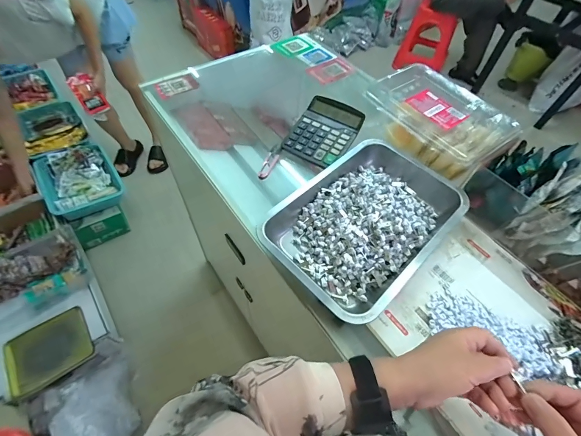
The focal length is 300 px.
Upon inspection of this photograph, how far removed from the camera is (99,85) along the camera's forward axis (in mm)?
1193

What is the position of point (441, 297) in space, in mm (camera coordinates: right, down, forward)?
(219, 115, 437)

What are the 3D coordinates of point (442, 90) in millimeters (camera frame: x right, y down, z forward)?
(302, -252, 597)

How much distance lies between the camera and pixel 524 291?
1.480 ft

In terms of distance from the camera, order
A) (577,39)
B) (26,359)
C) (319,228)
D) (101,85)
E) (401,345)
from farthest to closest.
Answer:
1. (577,39)
2. (101,85)
3. (26,359)
4. (319,228)
5. (401,345)

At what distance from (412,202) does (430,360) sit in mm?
272

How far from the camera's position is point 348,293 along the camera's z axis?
42.8cm

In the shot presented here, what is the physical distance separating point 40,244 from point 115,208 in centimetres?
30.1

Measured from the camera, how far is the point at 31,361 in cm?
101.1

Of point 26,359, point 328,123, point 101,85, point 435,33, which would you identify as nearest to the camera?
point 328,123

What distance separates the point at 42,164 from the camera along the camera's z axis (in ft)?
4.438

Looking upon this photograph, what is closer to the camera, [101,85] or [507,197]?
[507,197]

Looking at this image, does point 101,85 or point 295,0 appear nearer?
point 101,85

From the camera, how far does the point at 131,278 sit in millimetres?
1397

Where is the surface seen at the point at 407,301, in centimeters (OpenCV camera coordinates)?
(16.8, 12.0, 43.4)

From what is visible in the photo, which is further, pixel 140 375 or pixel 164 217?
pixel 164 217

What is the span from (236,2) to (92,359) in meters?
2.201

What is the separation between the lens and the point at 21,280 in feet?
3.561

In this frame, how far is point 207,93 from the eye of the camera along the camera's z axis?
989 millimetres

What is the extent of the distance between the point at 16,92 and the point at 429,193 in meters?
2.057

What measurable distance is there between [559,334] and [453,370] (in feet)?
0.784

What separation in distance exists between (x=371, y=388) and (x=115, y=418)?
3.822ft

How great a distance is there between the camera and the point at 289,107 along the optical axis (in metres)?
1.021
